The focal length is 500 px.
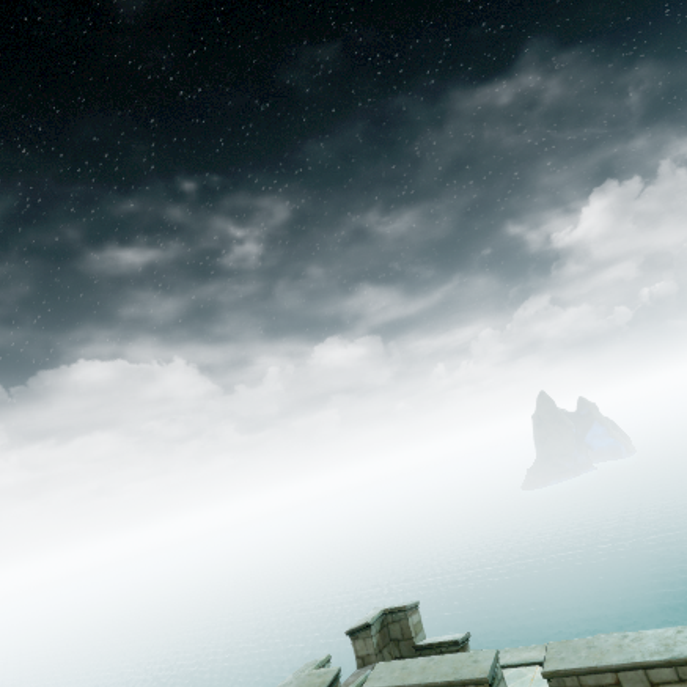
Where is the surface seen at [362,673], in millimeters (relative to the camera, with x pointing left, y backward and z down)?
(-553, -11158, 6828)

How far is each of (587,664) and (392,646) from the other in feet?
20.2

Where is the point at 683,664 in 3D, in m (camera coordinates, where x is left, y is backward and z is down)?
(-4.18, -6.02, 3.87)

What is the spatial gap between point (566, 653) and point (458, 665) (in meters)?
1.68

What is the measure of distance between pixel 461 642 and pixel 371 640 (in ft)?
6.34

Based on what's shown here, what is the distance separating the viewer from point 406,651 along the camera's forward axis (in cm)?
1170

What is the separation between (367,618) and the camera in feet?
39.2

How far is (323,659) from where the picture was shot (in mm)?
10155

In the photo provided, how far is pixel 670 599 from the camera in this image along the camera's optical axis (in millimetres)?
78331

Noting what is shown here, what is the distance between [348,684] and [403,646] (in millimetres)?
1500

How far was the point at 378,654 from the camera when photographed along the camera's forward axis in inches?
451

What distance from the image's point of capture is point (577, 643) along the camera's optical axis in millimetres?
7135

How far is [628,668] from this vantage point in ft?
20.8

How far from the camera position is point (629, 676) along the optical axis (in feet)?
20.9

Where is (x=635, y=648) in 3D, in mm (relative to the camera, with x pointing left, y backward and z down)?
(-3885, -6535, 3954)

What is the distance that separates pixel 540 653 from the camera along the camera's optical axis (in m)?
10.4
